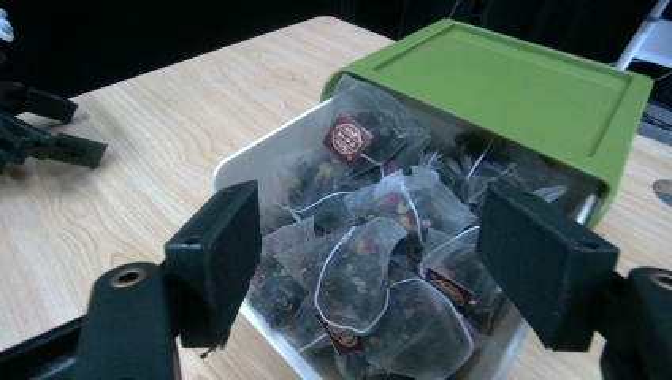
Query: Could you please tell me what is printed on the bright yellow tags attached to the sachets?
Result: The tags are dark red, with a pale emblem.
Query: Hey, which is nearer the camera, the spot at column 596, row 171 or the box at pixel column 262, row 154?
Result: The spot at column 596, row 171
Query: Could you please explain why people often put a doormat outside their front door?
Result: A doormat lets people wipe dirt and moisture off their shoes before going inside.
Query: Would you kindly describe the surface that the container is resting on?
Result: The container is resting on a table with a light wood-grain top.
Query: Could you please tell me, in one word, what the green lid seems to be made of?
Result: Plastic
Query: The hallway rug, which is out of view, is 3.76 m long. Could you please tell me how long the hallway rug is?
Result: 3.76 m
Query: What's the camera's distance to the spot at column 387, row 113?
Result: 0.173 m
